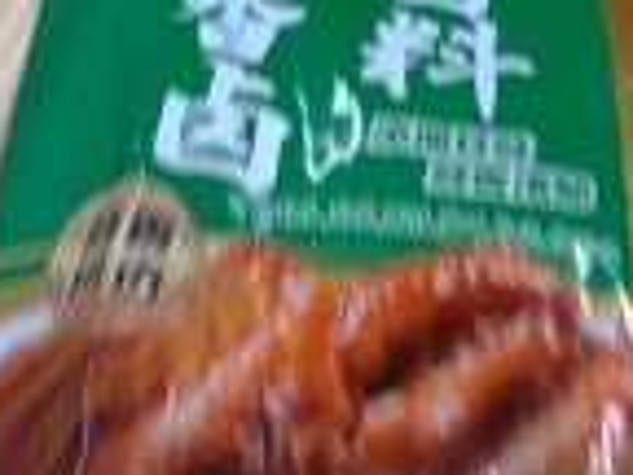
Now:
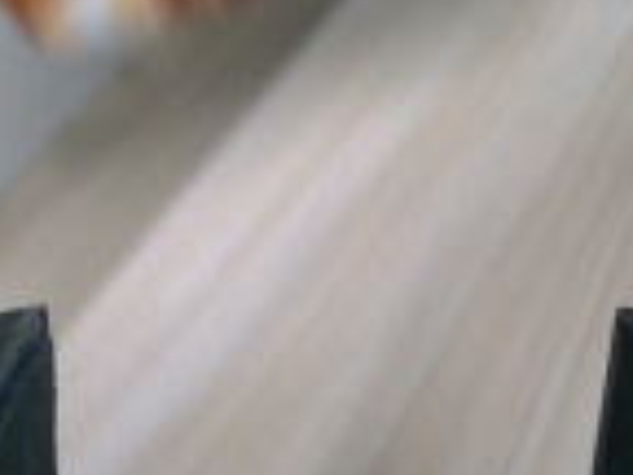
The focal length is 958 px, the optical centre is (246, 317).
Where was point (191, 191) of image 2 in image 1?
out of view
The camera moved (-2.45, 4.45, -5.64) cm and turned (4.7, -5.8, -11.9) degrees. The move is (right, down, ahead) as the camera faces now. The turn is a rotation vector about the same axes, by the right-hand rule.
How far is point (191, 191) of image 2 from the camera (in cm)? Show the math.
Same point in image 1: out of view, so can't triangulate
Depth ≈ 20.2 cm
